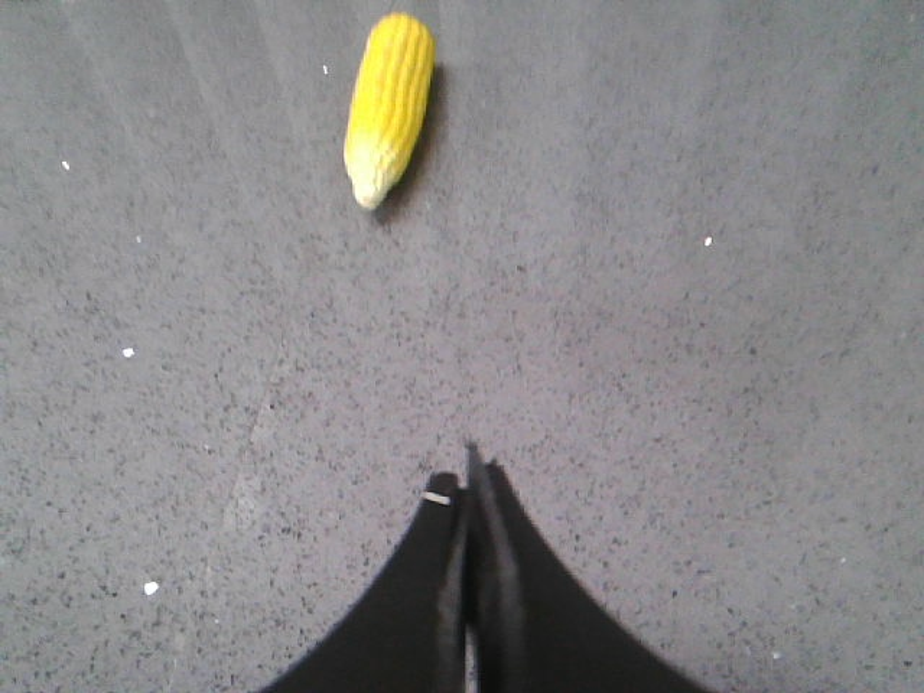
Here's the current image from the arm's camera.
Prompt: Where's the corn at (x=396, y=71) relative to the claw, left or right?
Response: left

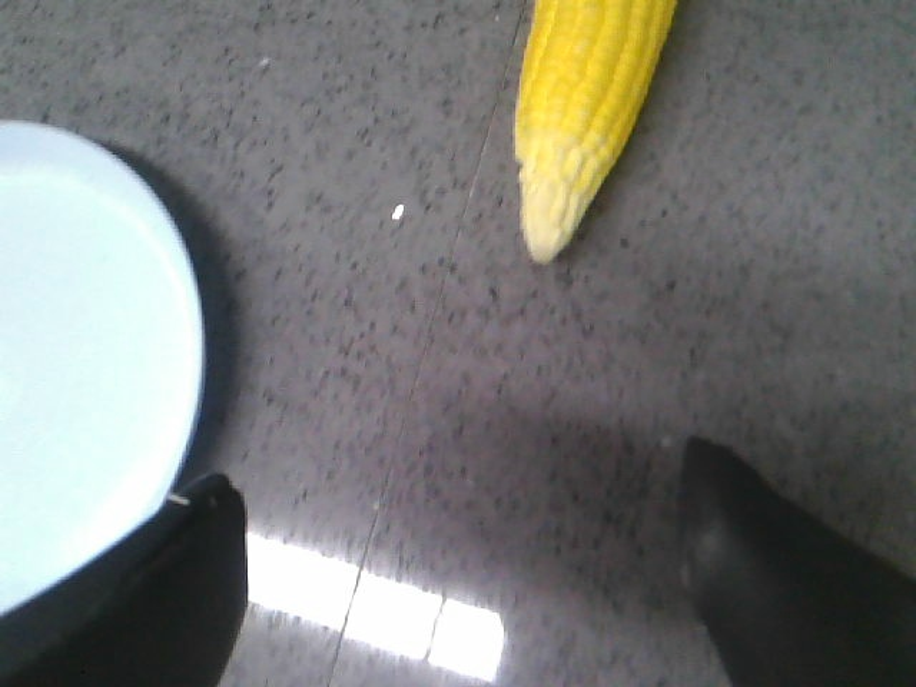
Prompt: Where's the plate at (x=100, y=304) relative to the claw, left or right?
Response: left

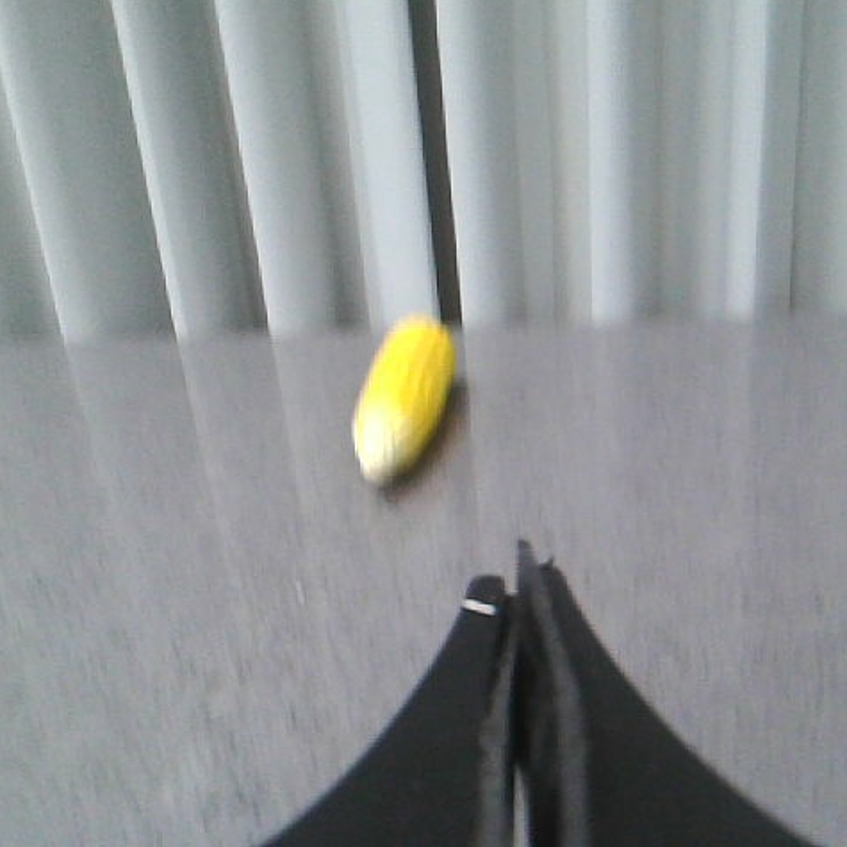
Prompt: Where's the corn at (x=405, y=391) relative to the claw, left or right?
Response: left

